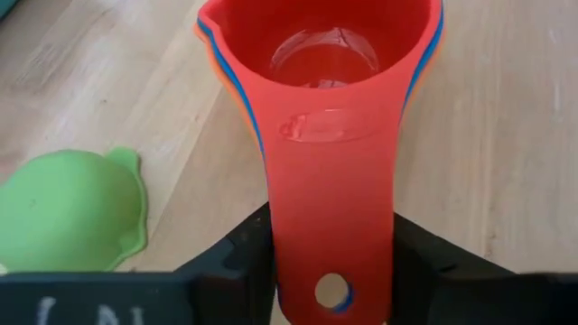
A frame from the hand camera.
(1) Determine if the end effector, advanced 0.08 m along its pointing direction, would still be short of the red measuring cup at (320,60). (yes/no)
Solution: No.
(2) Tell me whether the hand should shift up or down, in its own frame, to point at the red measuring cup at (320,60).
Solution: Up.
